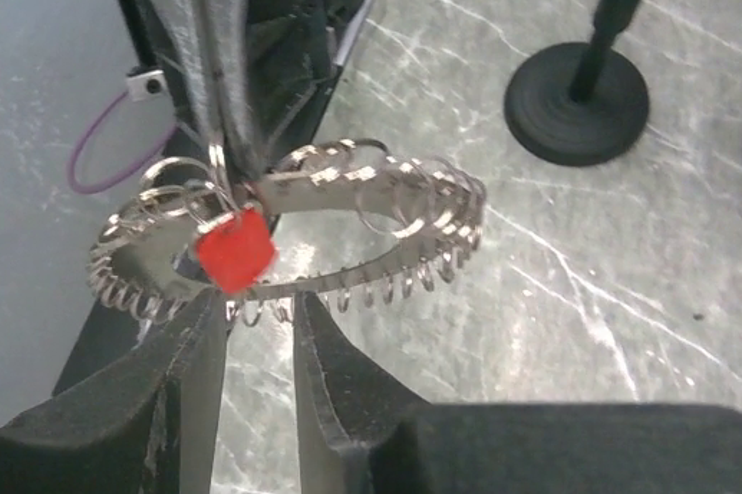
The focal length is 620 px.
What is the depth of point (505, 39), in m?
0.548
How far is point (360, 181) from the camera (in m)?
0.165
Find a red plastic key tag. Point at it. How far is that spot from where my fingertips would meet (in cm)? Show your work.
Where the fingertips would meet: at (255, 305), depth ≈ 14.9 cm
Red plastic key tag: at (236, 252), depth ≈ 17.1 cm
Ahead = object depth - fingertip depth = 17.1 - 14.9 = 2.2 cm
Right of the fingertips ≈ -0.6 cm
Down from the fingertips ≈ -1.2 cm
Straight-line distance = √(ahead² + right² + down²) = √(2.2² + (-0.6)² + (-1.2)²) = 2.6 cm
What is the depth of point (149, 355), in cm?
10.1
